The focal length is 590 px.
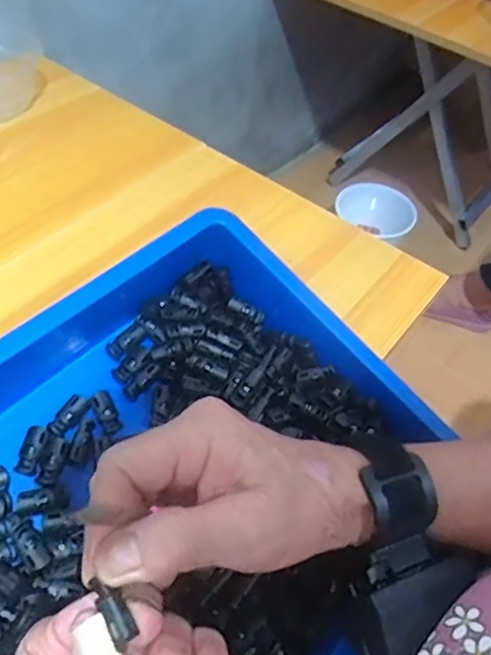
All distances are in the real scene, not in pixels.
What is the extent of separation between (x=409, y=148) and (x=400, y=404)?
3.678 ft

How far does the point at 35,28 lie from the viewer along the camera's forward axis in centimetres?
73.0

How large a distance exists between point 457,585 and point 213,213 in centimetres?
26.5

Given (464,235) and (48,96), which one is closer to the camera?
(48,96)

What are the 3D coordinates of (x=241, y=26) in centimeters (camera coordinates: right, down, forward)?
(-0.7, -55.9, 106.1)

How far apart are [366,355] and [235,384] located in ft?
0.288

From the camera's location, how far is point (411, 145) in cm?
134.4

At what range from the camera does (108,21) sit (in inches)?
32.36

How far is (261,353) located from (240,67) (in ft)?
2.908

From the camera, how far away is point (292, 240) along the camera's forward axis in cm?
60.9

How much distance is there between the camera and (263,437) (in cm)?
27.2

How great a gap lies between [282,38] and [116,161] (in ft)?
2.341

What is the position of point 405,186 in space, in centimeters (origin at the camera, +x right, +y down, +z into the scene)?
(42.4, -37.4, 152.3)

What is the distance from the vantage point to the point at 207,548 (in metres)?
0.246

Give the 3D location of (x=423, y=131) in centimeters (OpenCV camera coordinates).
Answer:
(39.4, -43.3, 126.3)

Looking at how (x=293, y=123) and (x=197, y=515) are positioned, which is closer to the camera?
(x=197, y=515)

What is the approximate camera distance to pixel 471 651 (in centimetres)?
25.6

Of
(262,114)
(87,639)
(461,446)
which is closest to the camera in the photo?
(87,639)

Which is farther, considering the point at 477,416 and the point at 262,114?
the point at 262,114

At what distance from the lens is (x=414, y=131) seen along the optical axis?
1.283 meters

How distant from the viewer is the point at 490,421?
3.468 ft

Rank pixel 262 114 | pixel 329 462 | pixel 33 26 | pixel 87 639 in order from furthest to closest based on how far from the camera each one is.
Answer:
pixel 262 114 > pixel 33 26 > pixel 329 462 > pixel 87 639

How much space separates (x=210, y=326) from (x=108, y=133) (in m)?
0.343
